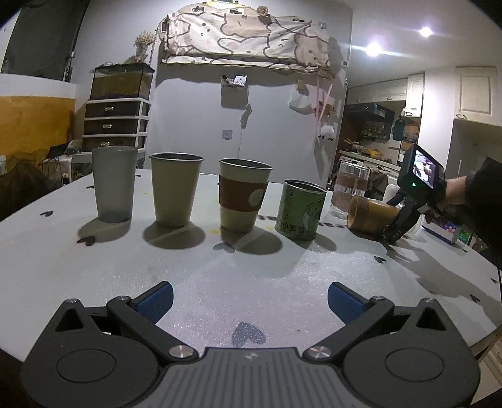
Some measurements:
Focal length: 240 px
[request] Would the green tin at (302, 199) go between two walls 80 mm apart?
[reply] yes
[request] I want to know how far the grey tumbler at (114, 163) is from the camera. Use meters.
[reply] ~0.267 m
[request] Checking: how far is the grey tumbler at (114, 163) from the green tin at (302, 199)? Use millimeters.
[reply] ~265 mm
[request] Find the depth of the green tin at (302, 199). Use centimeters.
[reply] ~32.3 cm
